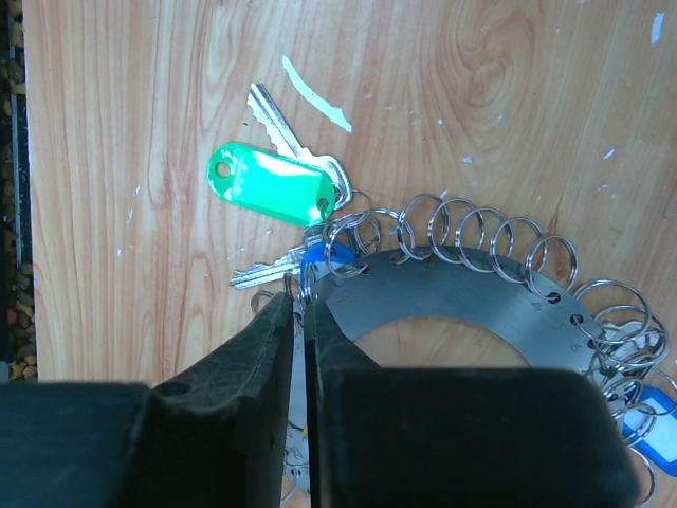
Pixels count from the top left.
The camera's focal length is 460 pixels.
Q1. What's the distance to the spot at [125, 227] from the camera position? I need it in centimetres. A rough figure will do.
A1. That's 18 centimetres.

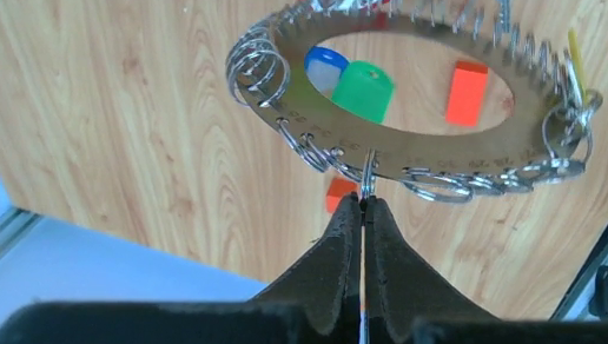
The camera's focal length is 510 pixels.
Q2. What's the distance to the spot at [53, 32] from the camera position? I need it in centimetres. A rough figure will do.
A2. That's 52 centimetres.

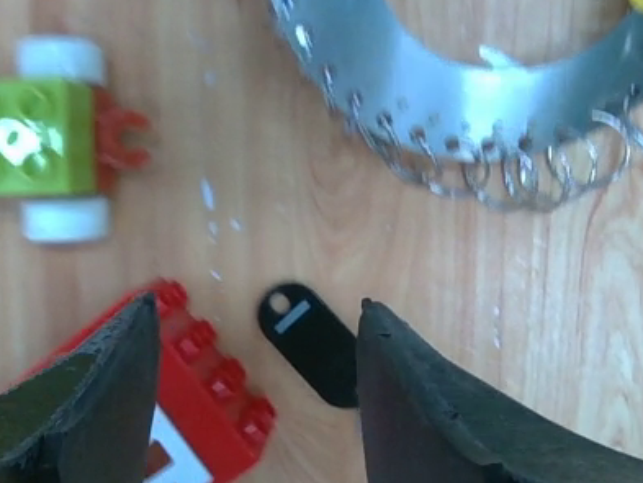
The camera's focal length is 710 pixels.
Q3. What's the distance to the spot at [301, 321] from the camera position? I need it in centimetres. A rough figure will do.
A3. That's 23 centimetres.

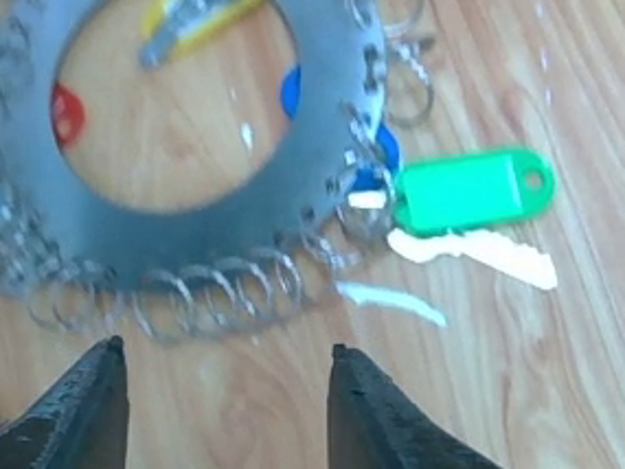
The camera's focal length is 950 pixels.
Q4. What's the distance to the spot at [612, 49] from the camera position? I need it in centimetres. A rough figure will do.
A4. That's 29 centimetres.

